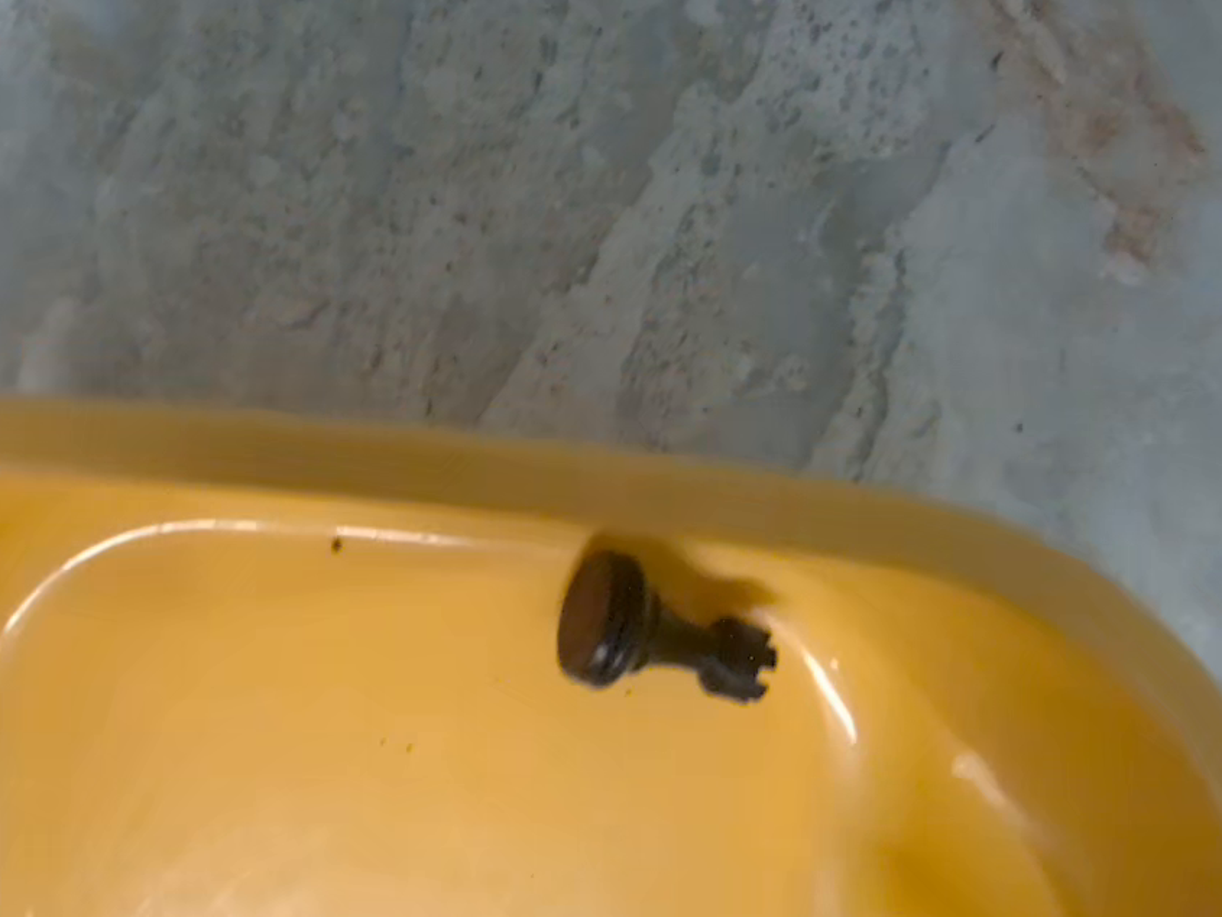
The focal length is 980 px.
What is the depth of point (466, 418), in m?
0.14
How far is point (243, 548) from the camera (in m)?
0.14
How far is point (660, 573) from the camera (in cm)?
13.7
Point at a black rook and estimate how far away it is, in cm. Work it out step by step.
Position in the image: (660, 629)
Opposite edges: (562, 600), (764, 684)
Span in the image = √((764 − 562)² + (684 − 600)²) = 219 px
True span ≈ 3.0 cm
Distance = focal length × true span / span in the image = 980 × 3.0 / 219 = 13.4 cm
